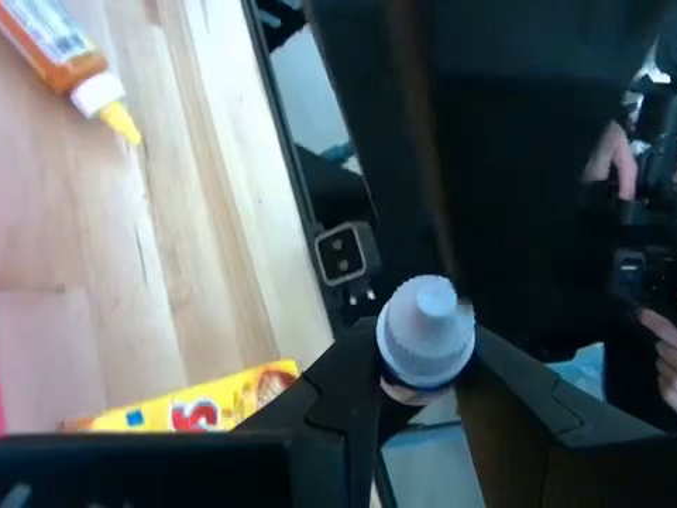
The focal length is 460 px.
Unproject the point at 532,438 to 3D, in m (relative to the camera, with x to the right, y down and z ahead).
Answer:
(0.027, 0.026, 0.061)

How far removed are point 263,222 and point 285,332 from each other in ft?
0.299

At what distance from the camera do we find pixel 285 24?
0.695 metres

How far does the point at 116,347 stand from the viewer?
262 millimetres

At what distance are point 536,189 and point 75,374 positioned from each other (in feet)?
0.830

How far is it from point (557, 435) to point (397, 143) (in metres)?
0.079

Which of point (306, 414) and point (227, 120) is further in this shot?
point (227, 120)

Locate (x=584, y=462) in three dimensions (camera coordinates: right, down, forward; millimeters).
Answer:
(28, 23, 49)

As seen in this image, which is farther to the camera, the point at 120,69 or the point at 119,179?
the point at 120,69

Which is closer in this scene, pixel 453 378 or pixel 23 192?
pixel 453 378

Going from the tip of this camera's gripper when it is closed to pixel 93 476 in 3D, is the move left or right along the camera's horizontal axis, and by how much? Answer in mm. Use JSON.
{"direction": "left", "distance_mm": 38}

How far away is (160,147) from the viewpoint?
0.330 m

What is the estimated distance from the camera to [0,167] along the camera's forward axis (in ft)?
0.823

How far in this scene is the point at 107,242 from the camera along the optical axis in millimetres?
279

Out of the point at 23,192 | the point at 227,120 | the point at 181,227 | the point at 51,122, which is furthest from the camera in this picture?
the point at 227,120

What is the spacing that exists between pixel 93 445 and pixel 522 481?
0.058 m

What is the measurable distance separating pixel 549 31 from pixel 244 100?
1.299ft

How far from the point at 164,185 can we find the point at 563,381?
0.302 metres

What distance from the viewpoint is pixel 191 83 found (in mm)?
372

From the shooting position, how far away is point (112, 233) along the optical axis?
0.926 ft

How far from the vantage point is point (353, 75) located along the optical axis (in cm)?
10.9

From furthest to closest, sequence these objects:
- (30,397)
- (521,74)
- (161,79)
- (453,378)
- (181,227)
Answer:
1. (161,79)
2. (181,227)
3. (30,397)
4. (453,378)
5. (521,74)

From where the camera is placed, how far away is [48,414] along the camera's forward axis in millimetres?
228

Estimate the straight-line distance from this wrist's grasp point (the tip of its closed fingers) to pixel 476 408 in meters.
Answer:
0.026

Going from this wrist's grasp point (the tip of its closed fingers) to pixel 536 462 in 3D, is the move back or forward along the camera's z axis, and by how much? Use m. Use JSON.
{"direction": "back", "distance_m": 0.048}

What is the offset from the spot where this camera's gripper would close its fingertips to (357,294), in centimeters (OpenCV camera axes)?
(-0.2, 1.4, 28.0)

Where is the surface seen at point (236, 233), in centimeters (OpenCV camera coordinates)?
(-7.7, -1.5, 35.4)
